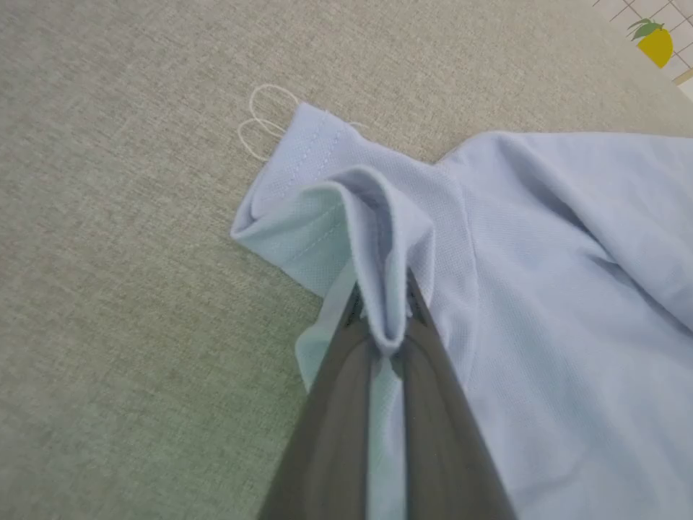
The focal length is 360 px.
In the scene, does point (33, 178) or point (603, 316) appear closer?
point (33, 178)

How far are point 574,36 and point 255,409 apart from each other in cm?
30.7

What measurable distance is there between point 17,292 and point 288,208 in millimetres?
84

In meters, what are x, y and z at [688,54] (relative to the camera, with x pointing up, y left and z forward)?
(0.420, -0.697, 0.617)

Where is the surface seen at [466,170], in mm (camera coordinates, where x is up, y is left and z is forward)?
(42, -56, 159)

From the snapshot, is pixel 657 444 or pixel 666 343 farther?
pixel 666 343

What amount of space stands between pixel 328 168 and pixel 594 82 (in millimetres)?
213

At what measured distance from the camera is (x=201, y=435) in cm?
11.6

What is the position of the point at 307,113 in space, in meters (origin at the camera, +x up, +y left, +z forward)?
(0.059, 0.015, 0.139)

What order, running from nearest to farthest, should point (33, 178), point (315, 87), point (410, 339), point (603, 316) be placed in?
point (410, 339) → point (33, 178) → point (315, 87) → point (603, 316)

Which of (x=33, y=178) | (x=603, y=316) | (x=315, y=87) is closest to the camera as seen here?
(x=33, y=178)

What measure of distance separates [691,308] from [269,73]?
0.848 ft

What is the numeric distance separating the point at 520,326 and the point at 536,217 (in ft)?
0.183

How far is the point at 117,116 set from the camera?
4.85 inches

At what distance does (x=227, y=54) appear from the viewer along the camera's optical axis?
0.139 metres

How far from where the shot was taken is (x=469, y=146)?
0.528 feet

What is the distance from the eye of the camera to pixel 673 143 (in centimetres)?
23.1

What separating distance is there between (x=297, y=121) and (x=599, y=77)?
0.741 ft

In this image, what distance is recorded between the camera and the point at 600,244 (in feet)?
0.578

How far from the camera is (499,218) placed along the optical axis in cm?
15.9

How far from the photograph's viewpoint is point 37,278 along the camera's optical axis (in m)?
0.110

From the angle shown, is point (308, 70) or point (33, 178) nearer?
point (33, 178)

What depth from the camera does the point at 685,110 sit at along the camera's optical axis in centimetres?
27.5
